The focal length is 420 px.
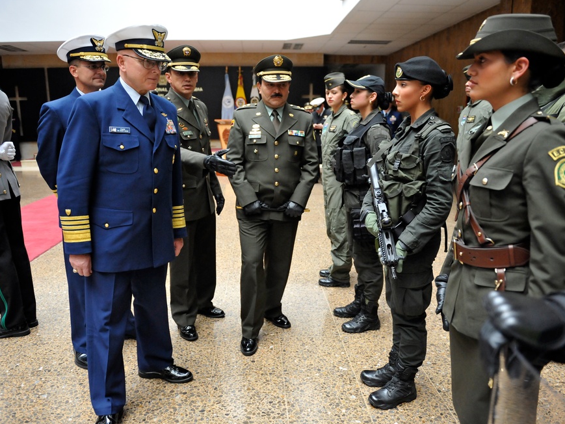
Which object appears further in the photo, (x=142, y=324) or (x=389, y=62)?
(x=389, y=62)

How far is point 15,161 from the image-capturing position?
13.1 metres

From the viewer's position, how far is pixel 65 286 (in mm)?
3550

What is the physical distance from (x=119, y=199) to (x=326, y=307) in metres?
1.87

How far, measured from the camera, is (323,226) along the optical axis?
5634 mm

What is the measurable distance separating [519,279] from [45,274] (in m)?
3.90

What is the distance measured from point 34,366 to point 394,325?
204 centimetres

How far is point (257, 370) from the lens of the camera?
7.82ft

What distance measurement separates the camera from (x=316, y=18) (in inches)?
395

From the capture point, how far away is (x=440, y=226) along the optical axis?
196cm

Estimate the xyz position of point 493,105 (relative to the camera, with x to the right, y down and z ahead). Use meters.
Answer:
(0.70, -0.35, 1.39)

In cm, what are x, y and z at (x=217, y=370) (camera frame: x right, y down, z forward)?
(-37, 90, 238)

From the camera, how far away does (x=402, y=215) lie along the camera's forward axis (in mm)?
2058

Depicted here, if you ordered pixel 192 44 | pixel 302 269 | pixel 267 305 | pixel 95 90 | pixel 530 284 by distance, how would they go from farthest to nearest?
1. pixel 192 44
2. pixel 302 269
3. pixel 267 305
4. pixel 95 90
5. pixel 530 284

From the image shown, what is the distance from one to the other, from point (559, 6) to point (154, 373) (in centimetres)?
674

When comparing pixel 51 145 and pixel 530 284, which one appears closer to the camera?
pixel 530 284

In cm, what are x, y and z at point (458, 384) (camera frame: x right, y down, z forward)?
(61, 59, 145)

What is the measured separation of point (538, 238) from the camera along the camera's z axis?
3.92ft

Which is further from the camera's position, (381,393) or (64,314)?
(64,314)

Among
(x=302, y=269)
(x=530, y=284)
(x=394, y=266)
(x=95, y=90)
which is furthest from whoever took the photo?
(x=302, y=269)

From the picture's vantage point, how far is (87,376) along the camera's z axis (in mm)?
2330

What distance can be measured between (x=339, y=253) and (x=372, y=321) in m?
0.81

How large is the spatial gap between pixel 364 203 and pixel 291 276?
1771 mm
